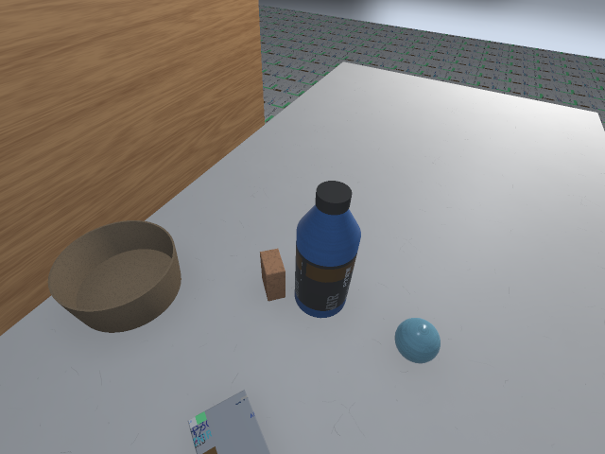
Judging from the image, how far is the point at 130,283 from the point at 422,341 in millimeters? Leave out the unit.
321
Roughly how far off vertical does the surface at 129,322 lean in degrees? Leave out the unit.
6
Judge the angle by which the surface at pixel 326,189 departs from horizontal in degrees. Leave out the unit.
0
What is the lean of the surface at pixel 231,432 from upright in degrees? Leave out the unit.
90
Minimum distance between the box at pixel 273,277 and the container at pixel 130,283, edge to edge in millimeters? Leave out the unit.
91
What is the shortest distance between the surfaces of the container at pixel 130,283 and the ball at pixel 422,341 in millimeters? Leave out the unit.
239
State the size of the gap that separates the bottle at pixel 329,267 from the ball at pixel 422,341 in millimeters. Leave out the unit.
61
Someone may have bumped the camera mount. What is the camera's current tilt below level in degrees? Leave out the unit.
45
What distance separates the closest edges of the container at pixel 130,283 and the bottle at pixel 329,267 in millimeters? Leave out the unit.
130
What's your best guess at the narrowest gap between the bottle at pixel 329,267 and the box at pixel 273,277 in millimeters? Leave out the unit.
10
